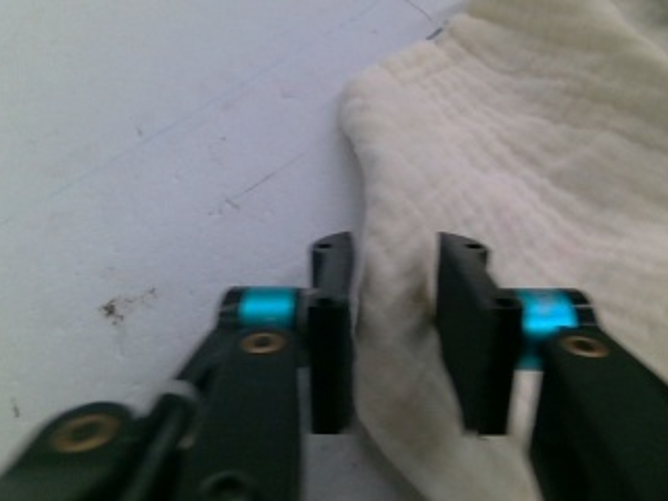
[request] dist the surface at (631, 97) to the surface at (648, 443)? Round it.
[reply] about 15 cm
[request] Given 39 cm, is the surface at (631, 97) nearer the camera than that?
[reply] yes
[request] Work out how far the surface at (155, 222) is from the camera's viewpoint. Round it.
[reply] about 13 cm
